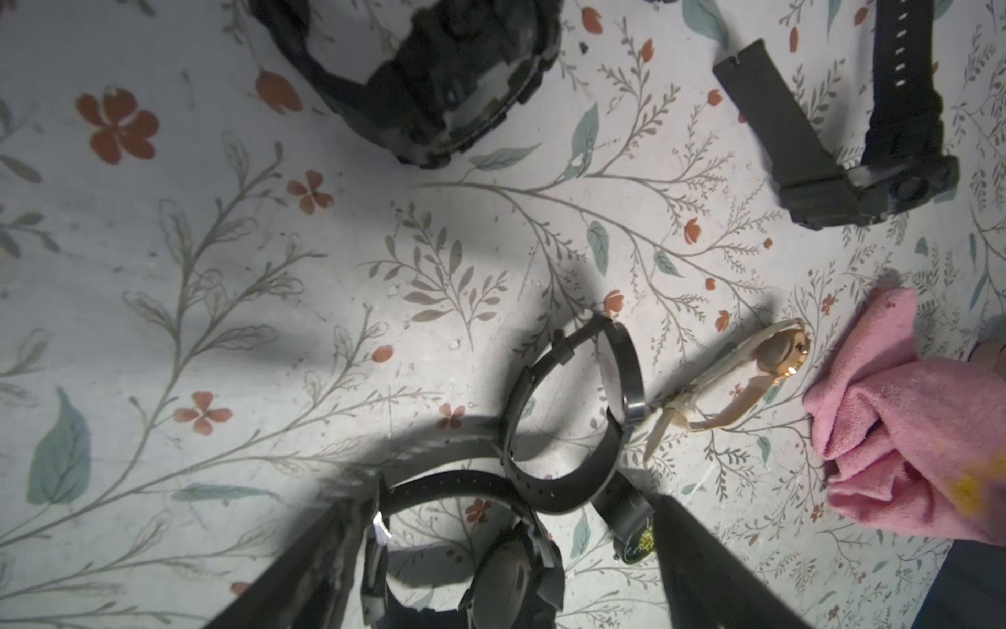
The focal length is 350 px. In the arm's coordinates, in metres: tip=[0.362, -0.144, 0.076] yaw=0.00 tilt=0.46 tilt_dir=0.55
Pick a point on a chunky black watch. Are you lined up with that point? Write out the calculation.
Chunky black watch: pixel (515, 595)
Spot straight below the gripper: (448, 413)
Gap right in the picture ≈ 0.016 m
Gap up in the picture ≈ -0.063 m
Picture right, in the arm's axes = (cos(yaw), sin(yaw)) = (cos(0.00), sin(0.00)) = (1.000, 0.000)
Picture up, in the arm's axes = (-sin(yaw), cos(yaw)) = (0.000, 1.000)
Move = gap right × picture right + gap up × picture up = 0.016 × (1.000, 0.000) + (-0.063) × (0.000, 1.000) = (0.016, -0.063) m
Target = tip + move = (0.362, -0.144) + (0.016, -0.063) = (0.378, -0.207) m
Length of the move = √(0.016² + (-0.063)²) = 0.065 m
Lined up (within 0.02 m)? 0.065 ≥ 0.02, so no
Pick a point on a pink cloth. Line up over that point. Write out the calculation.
Pink cloth: pixel (909, 418)
Spot straight below the gripper: (448, 413)
Gap right in the picture ≈ 0.307 m
Gap up in the picture ≈ -0.049 m
Picture right, in the arm's axes = (cos(yaw), sin(yaw)) = (cos(0.00), sin(0.00)) = (1.000, 0.000)
Picture up, in the arm's axes = (-sin(yaw), cos(yaw)) = (0.000, 1.000)
Move = gap right × picture right + gap up × picture up = 0.307 × (1.000, 0.000) + (-0.049) × (0.000, 1.000) = (0.307, -0.049) m
Target = tip + move = (0.362, -0.144) + (0.307, -0.049) = (0.669, -0.193) m
Length of the move = √(0.307² + (-0.049)²) = 0.311 m
Lined up to begin with (within 0.02 m)? 0.311 ≥ 0.02, so no
